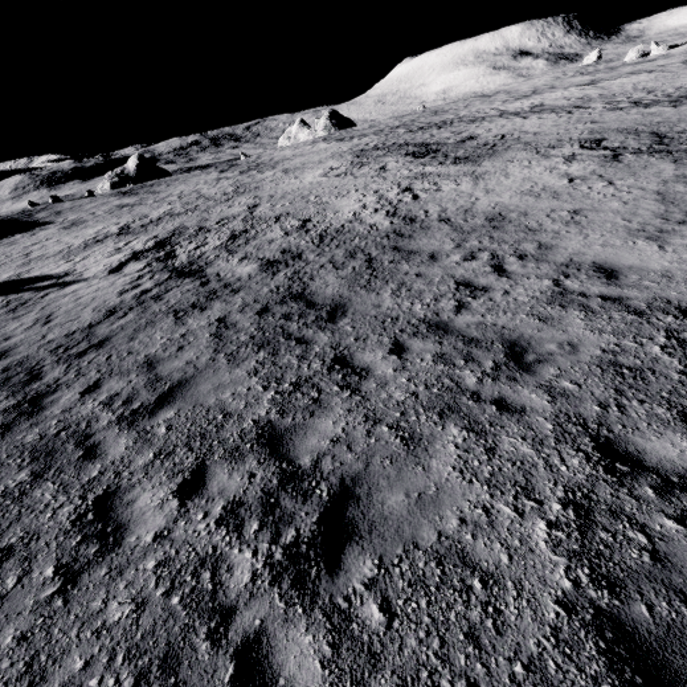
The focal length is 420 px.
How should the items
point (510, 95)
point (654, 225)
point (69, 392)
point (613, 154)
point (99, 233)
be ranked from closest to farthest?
1. point (69, 392)
2. point (654, 225)
3. point (613, 154)
4. point (99, 233)
5. point (510, 95)

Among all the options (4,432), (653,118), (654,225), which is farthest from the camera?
(653,118)

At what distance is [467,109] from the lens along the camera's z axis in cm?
6923

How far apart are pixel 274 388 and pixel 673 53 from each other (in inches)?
3636

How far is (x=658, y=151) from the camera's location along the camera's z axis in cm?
1813

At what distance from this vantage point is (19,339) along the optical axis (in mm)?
11189

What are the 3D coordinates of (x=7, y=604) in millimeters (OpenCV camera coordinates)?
(-3149, 2434, 3832)

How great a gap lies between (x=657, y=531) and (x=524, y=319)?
4652mm

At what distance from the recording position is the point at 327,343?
8255 mm

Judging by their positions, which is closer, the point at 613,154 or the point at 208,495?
the point at 208,495

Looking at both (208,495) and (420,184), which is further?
(420,184)

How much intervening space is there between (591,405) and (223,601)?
480 cm

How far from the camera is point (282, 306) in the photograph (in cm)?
1052

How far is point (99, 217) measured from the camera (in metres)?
38.4

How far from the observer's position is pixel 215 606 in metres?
3.68

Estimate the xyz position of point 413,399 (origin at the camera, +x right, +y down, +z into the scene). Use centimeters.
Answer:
(98, 78, 618)

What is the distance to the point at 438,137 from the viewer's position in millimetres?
40877

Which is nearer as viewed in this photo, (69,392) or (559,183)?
(69,392)

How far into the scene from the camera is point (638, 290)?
838cm

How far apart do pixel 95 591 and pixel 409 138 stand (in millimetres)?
49557

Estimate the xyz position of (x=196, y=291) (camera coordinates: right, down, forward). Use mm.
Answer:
(-4596, -1620, 12812)

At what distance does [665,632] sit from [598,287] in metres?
6.92

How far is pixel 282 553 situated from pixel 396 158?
3384 centimetres
